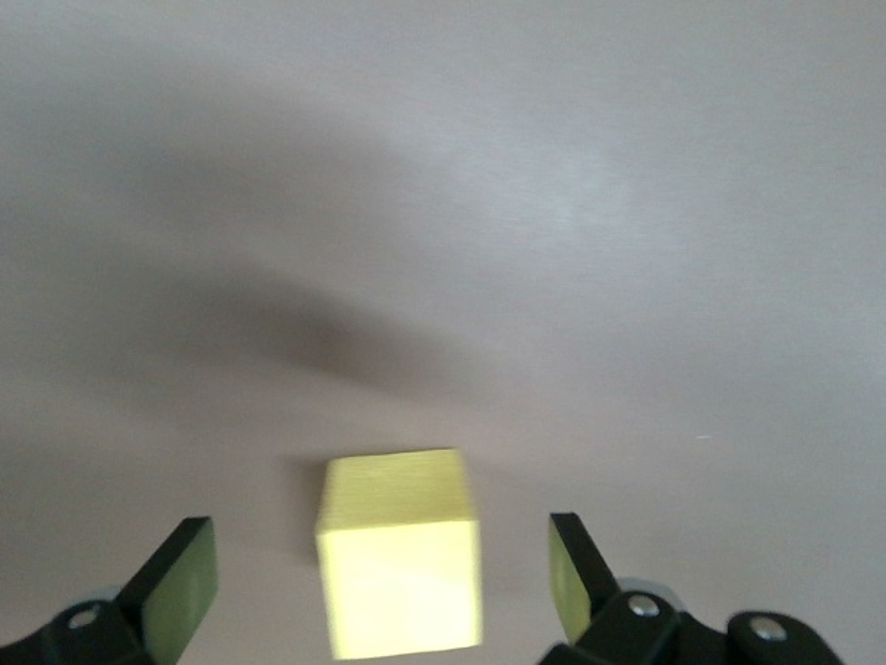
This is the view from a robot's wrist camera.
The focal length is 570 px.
Input: What's the camera depth reading for the yellow block at (396,526)?
[A] 0.086 metres
[B] 0.140 metres
[C] 0.229 metres
Output: C
